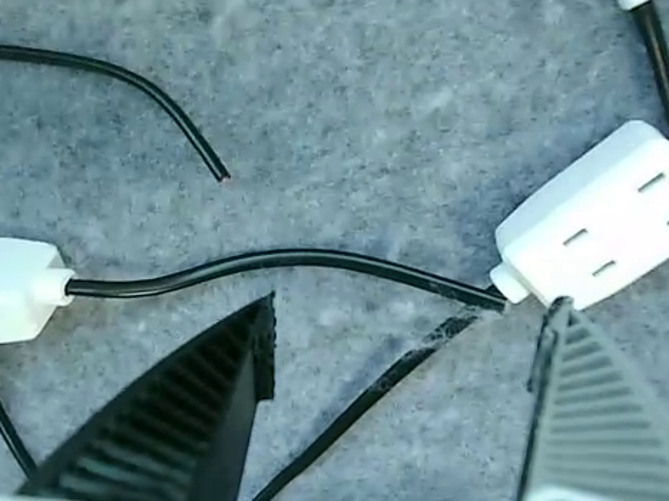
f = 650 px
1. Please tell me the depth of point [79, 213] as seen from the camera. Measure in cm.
20.2 cm
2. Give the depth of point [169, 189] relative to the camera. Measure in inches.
7.8 in
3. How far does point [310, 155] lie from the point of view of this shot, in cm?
19.3 cm
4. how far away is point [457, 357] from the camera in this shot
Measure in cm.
21.2 cm
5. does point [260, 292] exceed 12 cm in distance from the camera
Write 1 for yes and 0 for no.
1
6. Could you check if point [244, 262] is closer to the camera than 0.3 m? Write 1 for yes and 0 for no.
1
